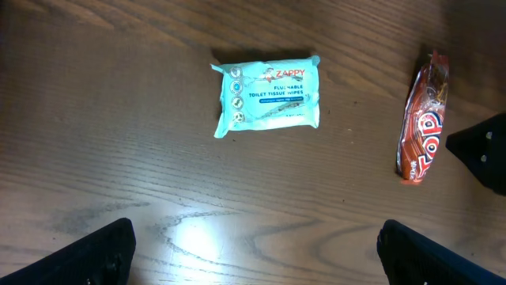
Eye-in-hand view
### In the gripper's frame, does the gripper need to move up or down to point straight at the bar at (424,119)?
down

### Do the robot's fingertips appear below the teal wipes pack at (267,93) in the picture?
yes

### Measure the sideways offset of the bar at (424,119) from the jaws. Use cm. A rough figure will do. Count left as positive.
-22

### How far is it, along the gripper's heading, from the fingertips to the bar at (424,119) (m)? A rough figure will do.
0.25

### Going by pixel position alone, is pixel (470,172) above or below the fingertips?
above

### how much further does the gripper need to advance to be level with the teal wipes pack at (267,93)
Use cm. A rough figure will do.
20

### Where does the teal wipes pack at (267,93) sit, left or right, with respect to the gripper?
right

